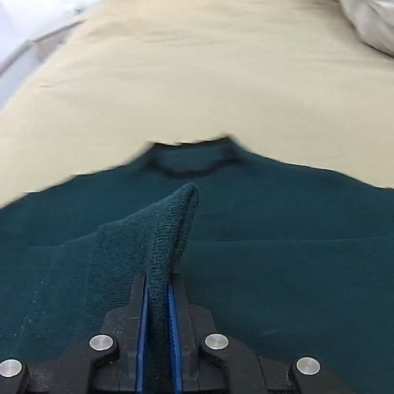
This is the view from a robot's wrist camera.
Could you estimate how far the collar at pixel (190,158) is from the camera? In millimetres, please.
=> 292 millimetres
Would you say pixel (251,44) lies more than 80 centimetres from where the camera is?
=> No
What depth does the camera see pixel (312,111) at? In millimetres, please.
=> 310 millimetres
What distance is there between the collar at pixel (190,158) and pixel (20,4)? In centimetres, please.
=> 192.2 centimetres
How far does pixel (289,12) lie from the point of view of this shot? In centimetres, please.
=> 54.9 centimetres
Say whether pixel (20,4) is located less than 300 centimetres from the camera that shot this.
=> Yes
